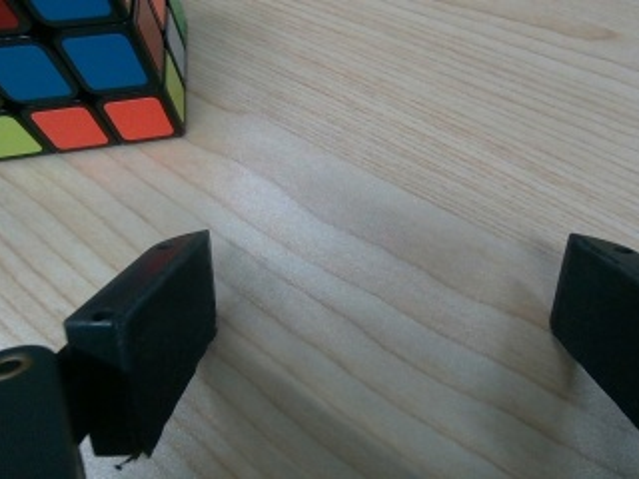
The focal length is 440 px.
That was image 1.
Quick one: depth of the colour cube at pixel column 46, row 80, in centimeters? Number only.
10.5
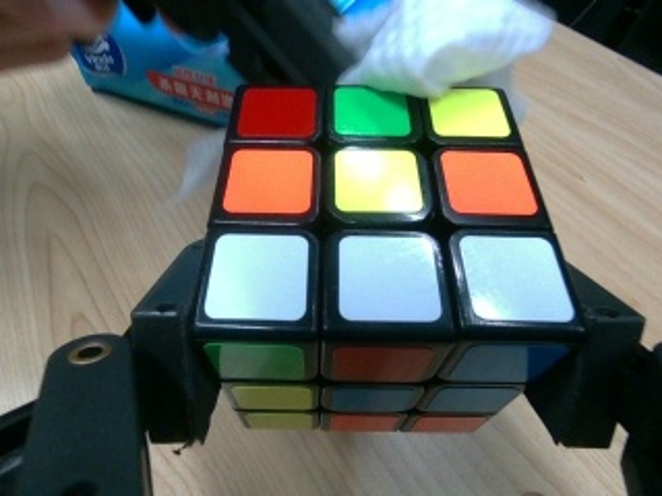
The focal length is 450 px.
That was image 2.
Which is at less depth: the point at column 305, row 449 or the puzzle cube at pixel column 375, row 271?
puzzle cube at pixel column 375, row 271
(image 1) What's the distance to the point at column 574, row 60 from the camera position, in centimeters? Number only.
13.8
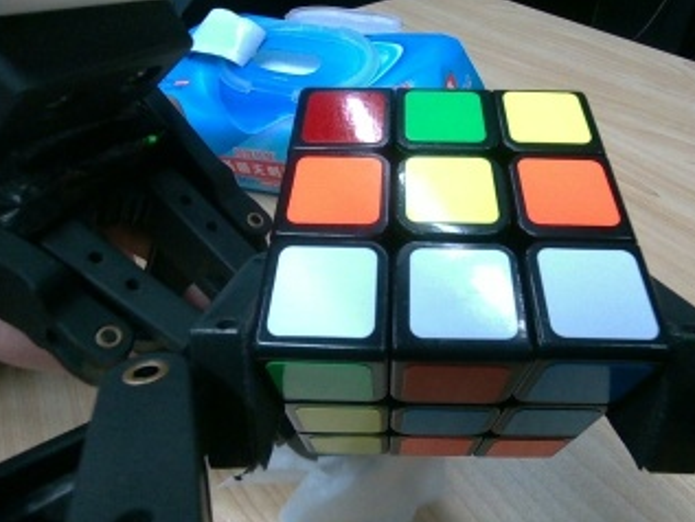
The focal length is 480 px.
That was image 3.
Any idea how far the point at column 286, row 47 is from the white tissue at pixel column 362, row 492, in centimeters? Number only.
26.7
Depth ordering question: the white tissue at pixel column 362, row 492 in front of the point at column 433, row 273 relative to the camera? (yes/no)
No.
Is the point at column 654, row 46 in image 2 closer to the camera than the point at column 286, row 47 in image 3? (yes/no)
No.
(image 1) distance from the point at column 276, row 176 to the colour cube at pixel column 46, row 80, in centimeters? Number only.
5.9
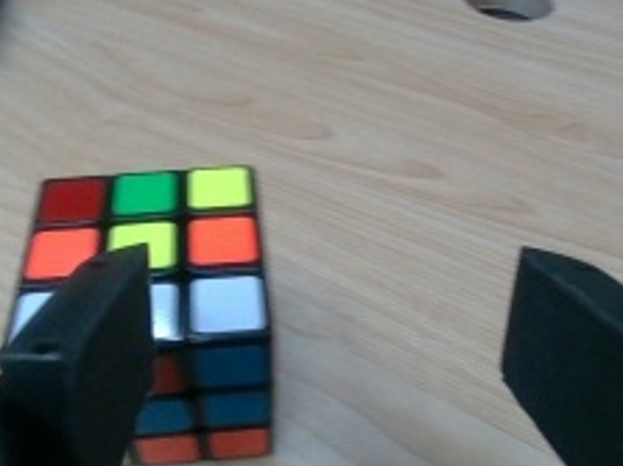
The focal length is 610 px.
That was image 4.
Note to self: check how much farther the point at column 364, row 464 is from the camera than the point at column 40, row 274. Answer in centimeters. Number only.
4.7
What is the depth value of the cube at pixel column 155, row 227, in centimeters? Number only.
14.2
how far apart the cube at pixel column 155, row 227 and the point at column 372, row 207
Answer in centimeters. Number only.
10.9
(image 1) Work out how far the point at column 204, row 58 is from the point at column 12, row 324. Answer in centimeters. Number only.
9.6
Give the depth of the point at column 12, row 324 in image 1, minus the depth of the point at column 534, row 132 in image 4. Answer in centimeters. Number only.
-16.6
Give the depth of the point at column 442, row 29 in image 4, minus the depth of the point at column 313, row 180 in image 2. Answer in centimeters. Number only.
26.3
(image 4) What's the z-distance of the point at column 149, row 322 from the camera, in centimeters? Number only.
9.0
